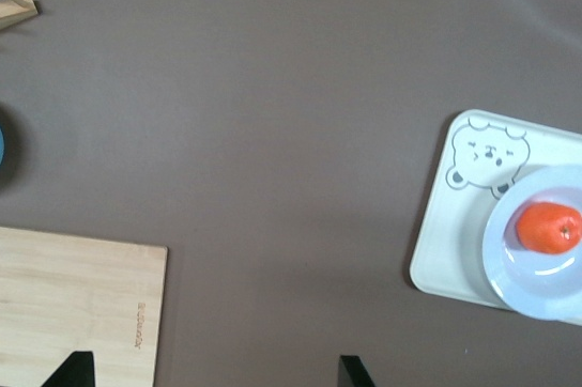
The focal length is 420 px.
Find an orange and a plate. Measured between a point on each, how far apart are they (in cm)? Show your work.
Orange: pixel (550, 227), depth: about 54.9 cm
Plate: pixel (537, 283), depth: about 61.8 cm
Gap in the image plane: about 9.2 cm
Depth gap = 61.8 - 54.9 = 6.9 cm
Total distance = sqrt(gap in the image plane^2 + depth gap^2) = sqrt(9.2^2 + 6.9^2) = 11.5 cm
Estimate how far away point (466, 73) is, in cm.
57.7
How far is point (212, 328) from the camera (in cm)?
61.6
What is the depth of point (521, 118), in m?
0.588
